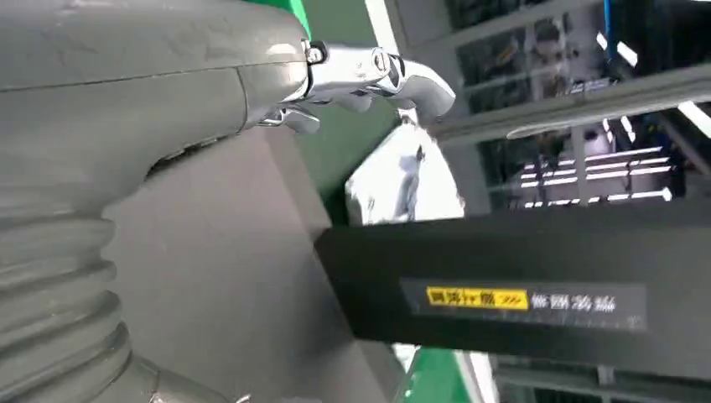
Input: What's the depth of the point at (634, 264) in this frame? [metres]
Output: roughly 0.284 m
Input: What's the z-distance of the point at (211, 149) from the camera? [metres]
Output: roughly 0.330 m
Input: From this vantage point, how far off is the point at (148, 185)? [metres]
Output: roughly 0.275 m
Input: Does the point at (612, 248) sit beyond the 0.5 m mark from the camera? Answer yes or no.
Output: no
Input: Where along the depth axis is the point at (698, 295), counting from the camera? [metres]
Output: roughly 0.275 m
